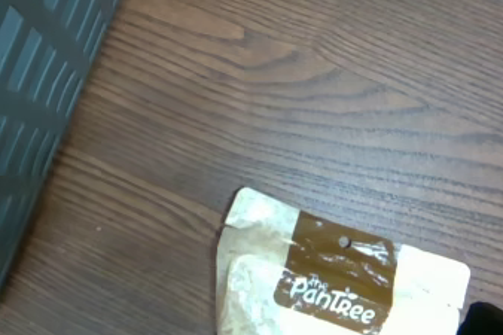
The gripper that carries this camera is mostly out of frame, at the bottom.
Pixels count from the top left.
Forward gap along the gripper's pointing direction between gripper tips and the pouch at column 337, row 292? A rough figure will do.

Around 162 millimeters.

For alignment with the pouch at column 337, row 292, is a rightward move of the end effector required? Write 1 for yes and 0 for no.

1

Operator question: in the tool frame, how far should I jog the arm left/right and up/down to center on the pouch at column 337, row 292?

87 millimeters to the right / 134 millimeters down.

